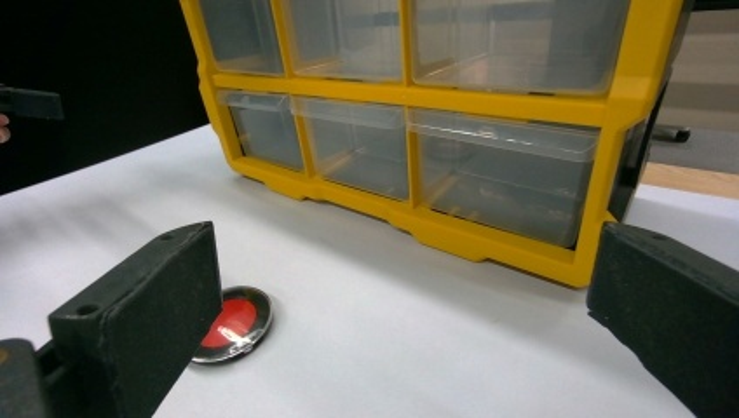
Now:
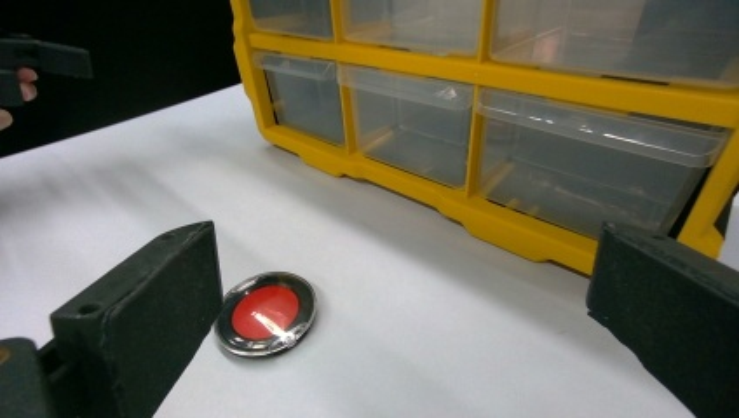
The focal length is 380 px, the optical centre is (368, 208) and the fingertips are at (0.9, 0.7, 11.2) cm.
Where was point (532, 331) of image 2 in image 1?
[469, 322]
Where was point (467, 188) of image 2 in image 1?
[411, 200]
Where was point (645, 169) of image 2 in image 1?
[549, 169]
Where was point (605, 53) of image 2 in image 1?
[513, 73]
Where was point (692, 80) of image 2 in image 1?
[570, 90]
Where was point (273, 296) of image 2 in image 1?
[233, 308]
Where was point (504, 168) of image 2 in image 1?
[448, 180]
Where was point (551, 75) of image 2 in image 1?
[463, 93]
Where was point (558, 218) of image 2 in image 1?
[494, 221]
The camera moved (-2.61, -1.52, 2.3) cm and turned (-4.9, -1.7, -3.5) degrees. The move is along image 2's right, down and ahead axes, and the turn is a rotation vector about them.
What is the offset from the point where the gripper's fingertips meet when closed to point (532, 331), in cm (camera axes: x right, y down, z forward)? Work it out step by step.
Match in image 1: (469, 322)
Lens distortion: small
Corrected for the turn = (469, 322) rotated by (4.9, 1.7, 3.5) degrees = (473, 294)
Parallax in x = 473 − 532 = -59 px
Pixels from centre = 473 − 368 = 105 px
Depth = (focal length × move right − pixels from centre × move ahead) / parallax = (380 × (-2.61) − 105 × 2.3) / (-59) = (-991.8 − 241.5) / (-59) = -1233.3 / (-59) = 20.9 cm
Right of the camera = (x − centre x) × depth / focal length = (532 − 368) × 20.9 / 380 = 9.0 cm
Down from the camera = (y − centre y) × depth / focal length = (331 − 208) × 20.9 / 380 = 6.8 cm
Offset = (right, down, depth) − fingertips = (9.0, 6.8, 20.9) − (0.9, 0.7, 11.2) = (8.1, 6.1, 9.7) cm
Between the fingers? no
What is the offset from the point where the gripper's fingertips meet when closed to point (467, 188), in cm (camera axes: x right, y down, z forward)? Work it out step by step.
Match in image 1: (411, 200)
Lens distortion: small
Corrected for the turn = (411, 200) rotated by (4.9, 1.7, 3.5) degrees = (424, 170)
Parallax in x = 424 − 467 = -43 px
Pixels from centre = 424 − 368 = 56 px
Depth = (focal length × move right − pixels from centre × move ahead) / parallax = (380 × (-2.61) − 56 × 2.3) / (-43) = (-991.8 − 128.8) / (-43) = -1120.6 / (-43) = 26.1 cm
Right of the camera = (x − centre x) × depth / focal length = (467 − 368) × 26.1 / 380 = 6.8 cm
Down from the camera = (y − centre y) × depth / focal length = (188 − 208) × 26.1 / 380 = -1.4 cm
Offset = (right, down, depth) − fingertips = (6.8, -1.4, 26.1) − (0.9, 0.7, 11.2) = (5.9, -2.1, 14.9) cm
Between the fingers? no
